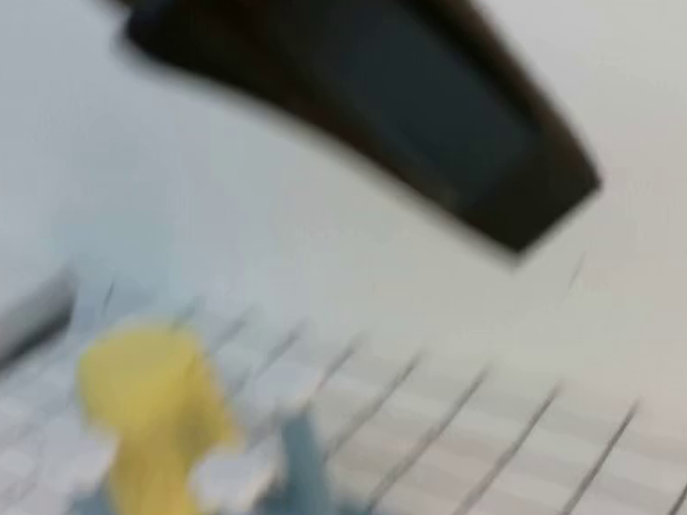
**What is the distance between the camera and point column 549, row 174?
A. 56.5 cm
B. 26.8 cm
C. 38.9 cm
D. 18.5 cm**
D

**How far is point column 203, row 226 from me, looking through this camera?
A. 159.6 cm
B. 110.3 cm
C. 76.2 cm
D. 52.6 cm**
C

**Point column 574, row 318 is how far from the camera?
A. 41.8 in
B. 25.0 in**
B

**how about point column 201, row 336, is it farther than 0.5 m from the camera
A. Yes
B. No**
A

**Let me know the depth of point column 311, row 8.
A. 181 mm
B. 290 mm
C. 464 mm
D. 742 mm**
A

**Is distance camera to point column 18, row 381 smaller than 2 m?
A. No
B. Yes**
B

